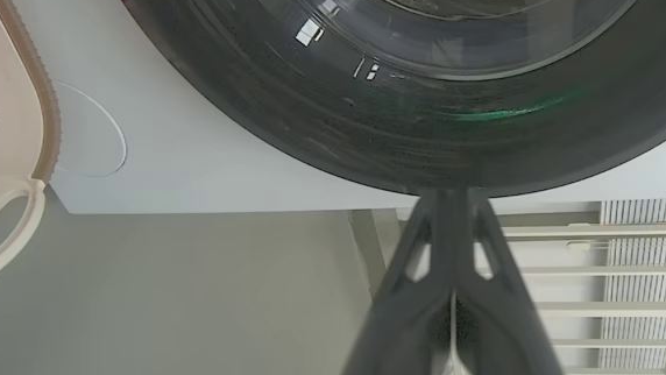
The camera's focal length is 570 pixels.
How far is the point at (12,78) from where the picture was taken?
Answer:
About 43.3 cm.
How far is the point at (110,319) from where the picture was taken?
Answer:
About 76.1 cm.
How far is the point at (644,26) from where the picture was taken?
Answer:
About 33.9 cm.
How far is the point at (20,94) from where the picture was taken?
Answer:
About 43.5 cm.
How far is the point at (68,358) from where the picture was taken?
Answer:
About 70.1 cm.
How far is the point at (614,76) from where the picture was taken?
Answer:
About 36.4 cm.
